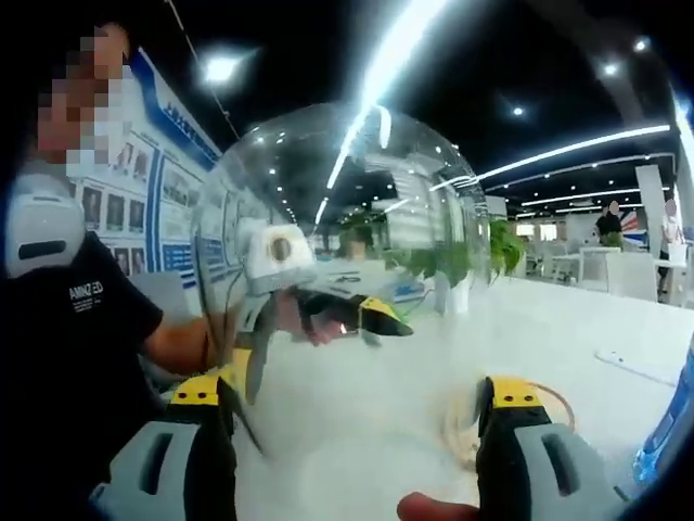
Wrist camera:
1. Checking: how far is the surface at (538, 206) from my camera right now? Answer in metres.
~4.32 metres.
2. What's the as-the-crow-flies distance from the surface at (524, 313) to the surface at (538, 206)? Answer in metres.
~5.84 metres.
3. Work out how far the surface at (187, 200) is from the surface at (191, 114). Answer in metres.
~0.98 metres.
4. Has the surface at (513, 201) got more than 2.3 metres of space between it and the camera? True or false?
True.
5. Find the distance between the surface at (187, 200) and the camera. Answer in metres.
~1.76 metres.
